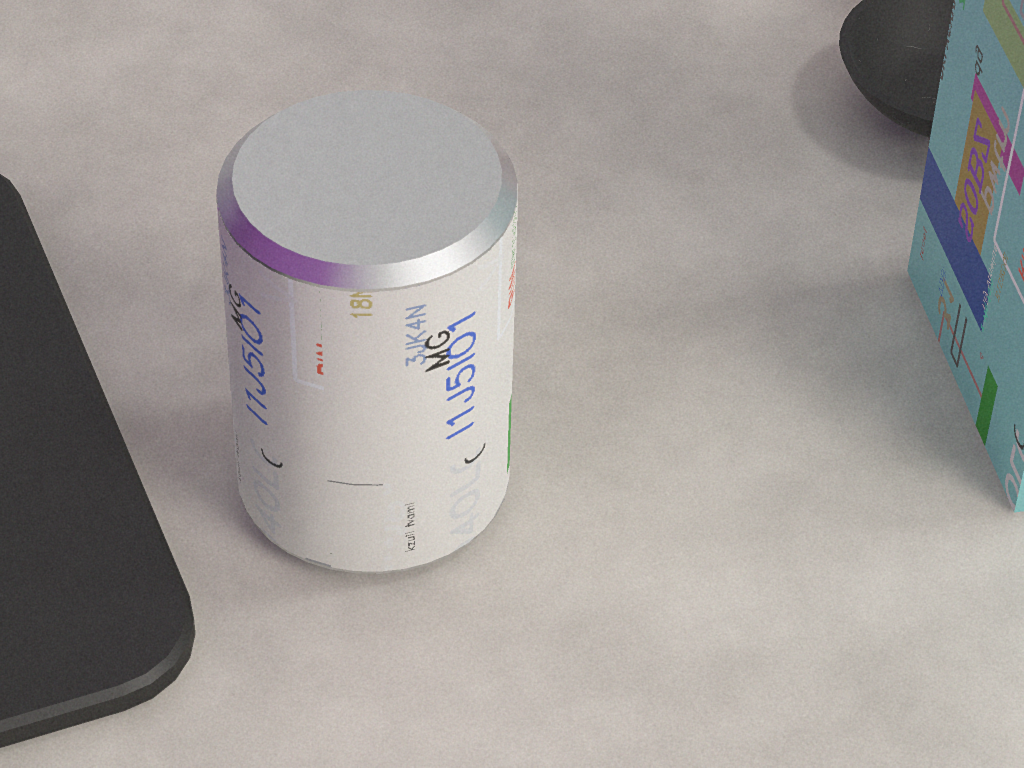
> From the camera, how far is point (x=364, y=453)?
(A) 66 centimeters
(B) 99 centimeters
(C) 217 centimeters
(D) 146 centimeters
A
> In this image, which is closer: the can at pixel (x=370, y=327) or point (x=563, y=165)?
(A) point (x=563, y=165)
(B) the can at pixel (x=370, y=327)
B
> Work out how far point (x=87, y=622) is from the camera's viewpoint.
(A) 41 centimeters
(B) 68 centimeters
B
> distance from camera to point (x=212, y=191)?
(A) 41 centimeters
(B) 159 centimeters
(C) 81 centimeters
C
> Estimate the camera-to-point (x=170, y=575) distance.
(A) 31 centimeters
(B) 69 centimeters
B
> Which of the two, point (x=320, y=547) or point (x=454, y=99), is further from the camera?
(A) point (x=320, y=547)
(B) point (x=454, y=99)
B
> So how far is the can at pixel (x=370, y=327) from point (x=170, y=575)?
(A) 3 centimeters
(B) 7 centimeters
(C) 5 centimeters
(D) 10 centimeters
D
